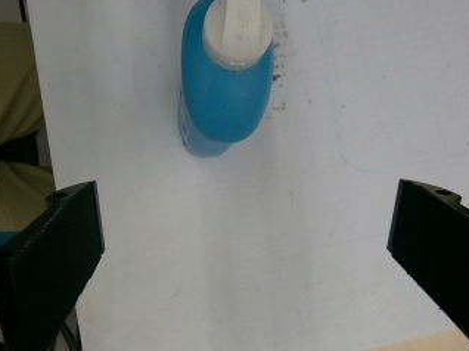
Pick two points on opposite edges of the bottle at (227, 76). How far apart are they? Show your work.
Actual size ≈ 5.0 cm
Endpoints: (182, 74), (272, 78)
Size in the image = sqrt((272 - 182)^2 + (78 - 74)^2) = 90 px
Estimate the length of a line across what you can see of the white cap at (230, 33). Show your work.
Actual size ≈ 3.2 cm
Endpoints: (204, 33), (272, 33)
Size in the image = 272 - 204 = 68 px
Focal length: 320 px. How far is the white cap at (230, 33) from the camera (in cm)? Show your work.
Distance = focal length * actual size / size in the image = 320 * 3.2 / 68 = 15.1 cm
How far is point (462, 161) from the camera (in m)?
0.366
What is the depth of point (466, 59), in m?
0.370
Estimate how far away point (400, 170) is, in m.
0.357
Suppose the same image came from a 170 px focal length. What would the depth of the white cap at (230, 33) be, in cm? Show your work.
Distance = focal length * actual size / size in the image = 170 * 3.2 / 68 = 8.0 cm
